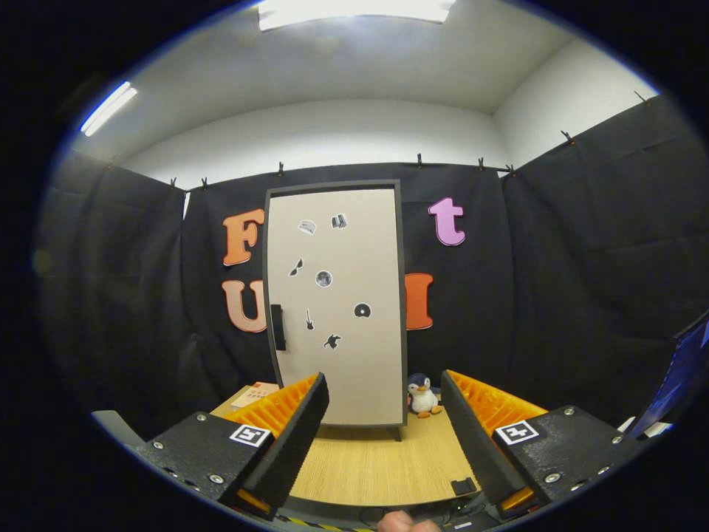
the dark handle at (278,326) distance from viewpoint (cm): 60.3
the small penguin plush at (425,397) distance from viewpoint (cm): 71.2
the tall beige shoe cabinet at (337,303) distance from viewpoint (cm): 61.4
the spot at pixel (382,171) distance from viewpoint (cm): 122.2
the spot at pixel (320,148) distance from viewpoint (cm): 160.5
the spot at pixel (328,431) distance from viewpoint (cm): 64.8
